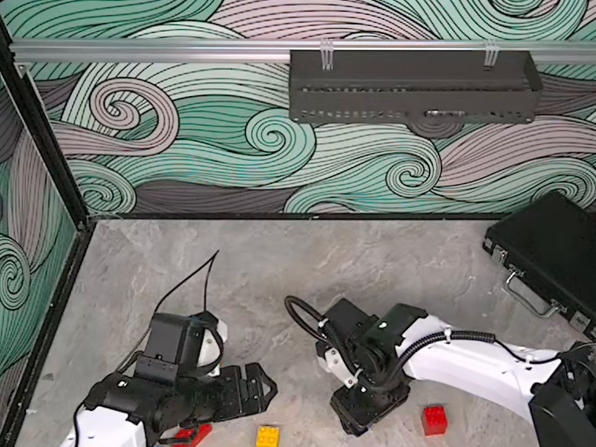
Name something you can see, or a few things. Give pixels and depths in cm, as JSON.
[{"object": "yellow square lego brick", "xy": [268, 439], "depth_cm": 88.0}]
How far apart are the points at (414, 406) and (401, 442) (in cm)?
6.8
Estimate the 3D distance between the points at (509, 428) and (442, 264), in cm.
35.7
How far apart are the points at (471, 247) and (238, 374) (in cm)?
63.7
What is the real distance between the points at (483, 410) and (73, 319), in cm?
75.8
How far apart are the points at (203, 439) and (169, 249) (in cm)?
43.5
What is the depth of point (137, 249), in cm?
118.7
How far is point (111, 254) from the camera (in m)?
1.18
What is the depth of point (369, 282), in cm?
113.0
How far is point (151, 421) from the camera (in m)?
0.58
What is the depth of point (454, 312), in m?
1.08
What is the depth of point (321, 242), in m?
1.20
